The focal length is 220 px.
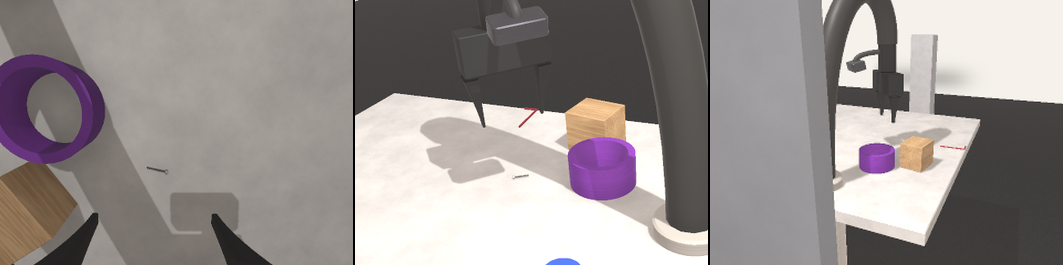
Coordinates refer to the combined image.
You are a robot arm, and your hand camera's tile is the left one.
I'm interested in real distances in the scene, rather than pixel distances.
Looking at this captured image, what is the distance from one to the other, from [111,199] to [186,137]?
0.379 feet

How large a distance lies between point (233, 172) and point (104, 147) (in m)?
0.152

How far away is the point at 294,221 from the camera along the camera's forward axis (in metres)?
0.279

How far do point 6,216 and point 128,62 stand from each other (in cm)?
18.6

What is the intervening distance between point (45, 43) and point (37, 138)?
0.099m

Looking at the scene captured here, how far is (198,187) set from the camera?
260 mm

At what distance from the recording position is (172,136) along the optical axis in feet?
0.811

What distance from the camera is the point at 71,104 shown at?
0.756 feet

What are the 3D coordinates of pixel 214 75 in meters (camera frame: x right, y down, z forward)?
(0.039, -0.060, 0.241)

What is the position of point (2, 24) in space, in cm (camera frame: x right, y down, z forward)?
(-17.5, -10.9, 21.2)

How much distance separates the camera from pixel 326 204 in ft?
0.916

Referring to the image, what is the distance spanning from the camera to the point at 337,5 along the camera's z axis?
24.2 cm

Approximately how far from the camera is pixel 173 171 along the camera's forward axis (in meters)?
0.254

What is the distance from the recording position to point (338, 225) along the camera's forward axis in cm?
28.6
